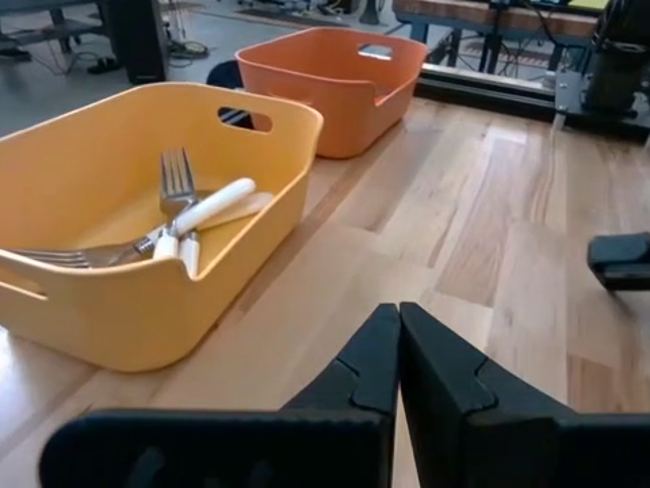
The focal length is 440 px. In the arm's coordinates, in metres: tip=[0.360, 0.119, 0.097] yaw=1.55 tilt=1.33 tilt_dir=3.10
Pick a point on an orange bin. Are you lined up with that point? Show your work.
Orange bin: pixel (90, 218)
Where the gripper would land if it went straight down: below the image
Gap right in the image: about -0.189 m
Gap up in the image: about 0.174 m
Image right, in the arm's axes = (cos(yaw), sin(yaw)) = (cos(1.55), sin(1.55)) = (0.021, 1.000)
Image up, in the arm's axes = (-sin(yaw), cos(yaw)) = (-1.000, 0.021)
Move = gap right * image right + gap up * image up = -0.189 * (0.021, 1.000) + 0.174 * (-1.000, 0.021) = (-0.178, -0.185) m
Target = tip + move = (0.360, 0.119) + (-0.178, -0.185) = (0.182, -0.066) m
Length of the move = sqrt((-0.178)^2 + (-0.185)^2) = 0.257 m
Lined up (within 0.02 m)? 0.257 >= 0.02, so no
